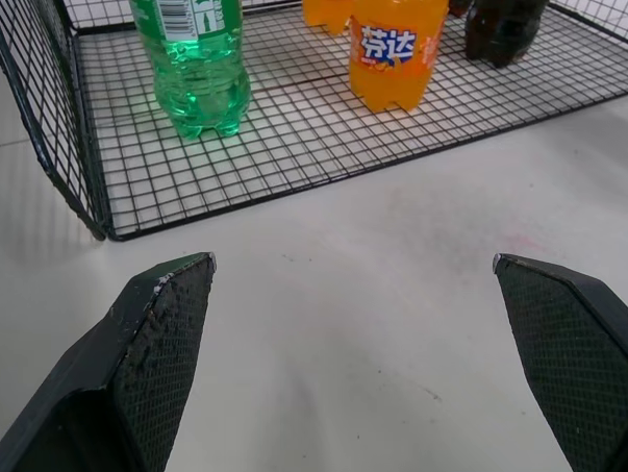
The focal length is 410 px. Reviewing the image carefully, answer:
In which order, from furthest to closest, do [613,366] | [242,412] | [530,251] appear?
[530,251], [242,412], [613,366]

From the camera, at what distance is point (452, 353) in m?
0.177

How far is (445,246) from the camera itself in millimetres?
219

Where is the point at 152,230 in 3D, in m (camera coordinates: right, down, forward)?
(-0.086, -0.003, 0.220)

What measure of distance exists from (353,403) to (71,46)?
1.235 feet

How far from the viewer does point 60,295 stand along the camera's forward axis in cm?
19.1

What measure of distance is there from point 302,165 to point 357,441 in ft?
0.545

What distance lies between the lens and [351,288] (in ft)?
0.654

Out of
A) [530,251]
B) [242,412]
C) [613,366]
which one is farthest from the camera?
[530,251]

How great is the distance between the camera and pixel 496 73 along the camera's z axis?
0.353 metres

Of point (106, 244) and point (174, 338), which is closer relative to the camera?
point (174, 338)

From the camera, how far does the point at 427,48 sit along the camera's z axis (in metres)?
0.270

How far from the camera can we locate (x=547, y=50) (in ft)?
1.246

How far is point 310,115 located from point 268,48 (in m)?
0.111

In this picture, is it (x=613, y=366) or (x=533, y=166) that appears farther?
(x=533, y=166)

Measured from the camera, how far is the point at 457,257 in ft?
0.704

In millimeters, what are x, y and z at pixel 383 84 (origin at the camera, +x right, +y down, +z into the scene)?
(49, -107, 289)

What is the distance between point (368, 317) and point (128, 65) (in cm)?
30.3

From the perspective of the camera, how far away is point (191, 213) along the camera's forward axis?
232 millimetres

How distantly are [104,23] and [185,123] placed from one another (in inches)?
8.49

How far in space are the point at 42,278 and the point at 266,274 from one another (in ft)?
0.353

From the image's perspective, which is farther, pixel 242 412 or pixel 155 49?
pixel 155 49

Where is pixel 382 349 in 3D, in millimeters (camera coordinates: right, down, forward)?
(30, 49, 178)
